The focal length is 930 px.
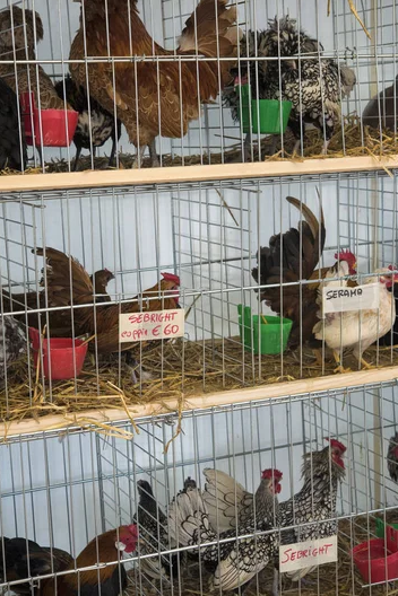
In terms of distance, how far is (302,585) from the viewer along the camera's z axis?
8.03 ft

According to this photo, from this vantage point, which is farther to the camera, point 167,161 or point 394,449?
point 394,449

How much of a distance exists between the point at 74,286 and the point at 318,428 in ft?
3.56

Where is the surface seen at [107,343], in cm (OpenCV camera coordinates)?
(-20, 10, 204)

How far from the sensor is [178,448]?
2.66 m

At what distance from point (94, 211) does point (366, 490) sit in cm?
121

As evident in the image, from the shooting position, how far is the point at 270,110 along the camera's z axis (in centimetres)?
208

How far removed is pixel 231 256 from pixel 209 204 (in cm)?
35

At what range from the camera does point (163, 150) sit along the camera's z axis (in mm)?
2549

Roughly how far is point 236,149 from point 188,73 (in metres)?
0.40

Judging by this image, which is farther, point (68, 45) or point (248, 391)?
point (68, 45)

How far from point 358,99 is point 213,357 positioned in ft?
2.77

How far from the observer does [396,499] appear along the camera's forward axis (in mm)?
2882

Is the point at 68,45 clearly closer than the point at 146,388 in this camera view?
No

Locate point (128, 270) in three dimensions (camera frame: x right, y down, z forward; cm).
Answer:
(-19, -7, 248)

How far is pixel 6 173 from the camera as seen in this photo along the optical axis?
5.94 ft

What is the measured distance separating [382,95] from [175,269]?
727mm

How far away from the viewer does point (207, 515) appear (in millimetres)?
2331

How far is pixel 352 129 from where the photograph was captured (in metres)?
2.34

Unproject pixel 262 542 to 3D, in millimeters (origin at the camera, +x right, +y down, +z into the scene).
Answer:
(155, 592, 2245)

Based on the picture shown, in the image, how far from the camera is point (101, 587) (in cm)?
214
